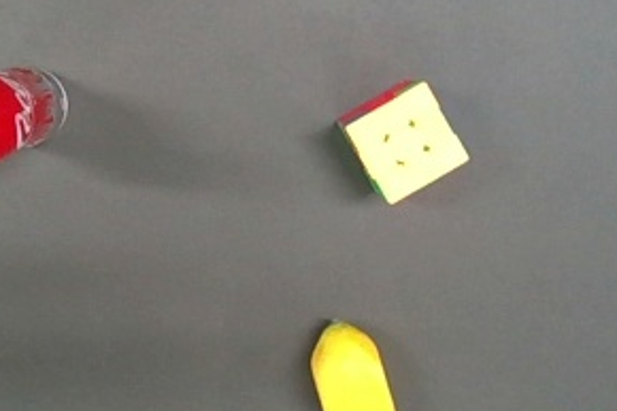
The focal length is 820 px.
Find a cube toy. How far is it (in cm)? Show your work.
Pixel: (403, 139)
Edges: (379, 97), (428, 184)
Size in the image = sqrt((428 - 379)^2 + (184 - 97)^2) = 100 px
Physical size: about 6.2 cm
Distance = focal length * physical size / size in the image = 820 * 6.2 / 100 = 50.8 cm
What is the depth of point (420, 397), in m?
0.58
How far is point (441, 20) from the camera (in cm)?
54.1
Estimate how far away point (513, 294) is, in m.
0.56
